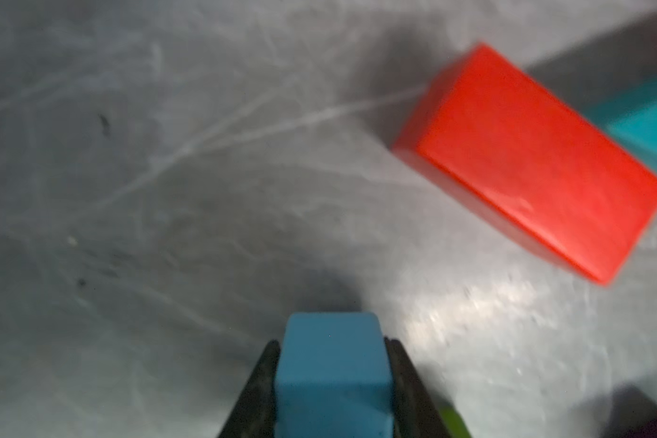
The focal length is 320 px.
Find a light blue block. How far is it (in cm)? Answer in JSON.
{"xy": [334, 377], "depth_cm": 7.2}
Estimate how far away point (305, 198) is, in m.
0.10
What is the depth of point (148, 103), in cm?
10.1
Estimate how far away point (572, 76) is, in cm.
10.7
